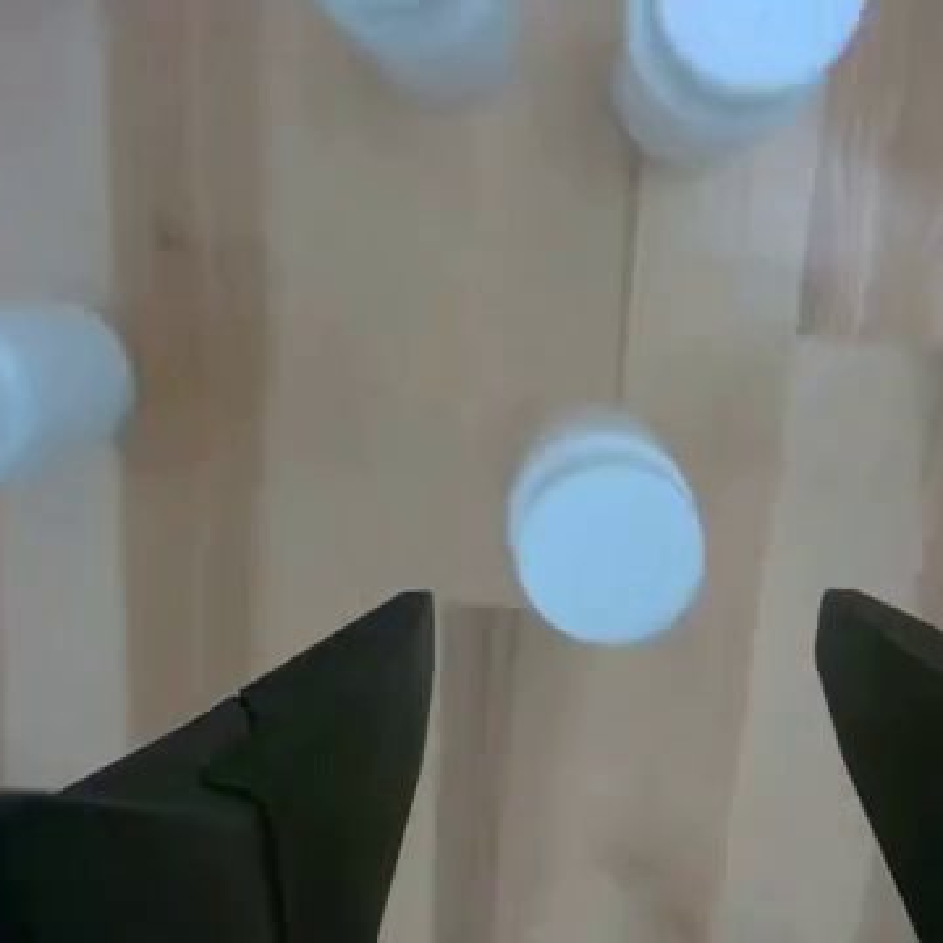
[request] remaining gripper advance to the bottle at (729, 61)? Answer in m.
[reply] Approximately 0.060 m.
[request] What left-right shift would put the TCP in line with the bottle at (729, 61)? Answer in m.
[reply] Something like 0.019 m right.
